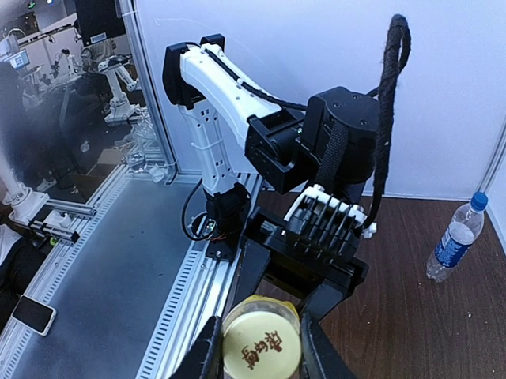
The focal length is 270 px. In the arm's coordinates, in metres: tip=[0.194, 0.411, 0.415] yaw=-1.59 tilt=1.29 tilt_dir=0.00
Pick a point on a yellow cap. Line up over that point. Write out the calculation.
Yellow cap: at (261, 348)
Spot straight below the gripper: (261, 331)
Offset right in the picture ≈ 0.000 m
Offset up in the picture ≈ -0.010 m
Picture right, in the arm's axes = (cos(yaw), sin(yaw)) = (cos(-1.59), sin(-1.59)) = (-0.019, -1.000)
Picture up, in the arm's axes = (-sin(yaw), cos(yaw)) = (1.000, -0.019)
Move = offset right × picture right + offset up × picture up = 0.000 × (-0.019, -1.000) + (-0.010) × (1.000, -0.019) = (-0.010, 0.000) m
Target = tip + move = (0.194, 0.411) + (-0.010, 0.000) = (0.184, 0.411) m
Length of the move = √((-0.010)² + 0.000²) = 0.010 m
Lined up before moving (within 0.02 m)? 0.010 < 0.02, so yes
